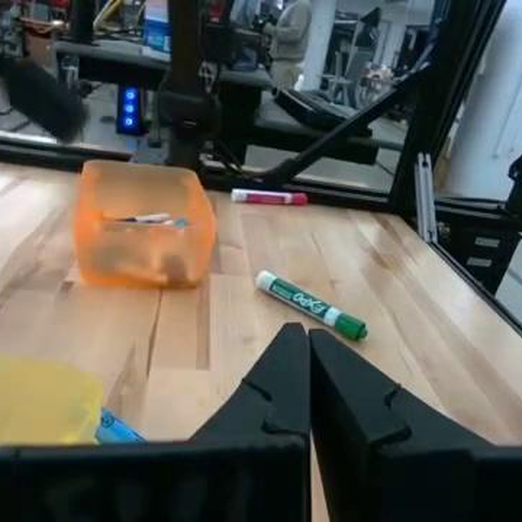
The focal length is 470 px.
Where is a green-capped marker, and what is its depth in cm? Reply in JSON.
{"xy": [283, 290], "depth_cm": 45.8}
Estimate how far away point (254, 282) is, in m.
0.490
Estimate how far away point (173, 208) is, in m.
0.558
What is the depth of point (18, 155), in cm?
67.8
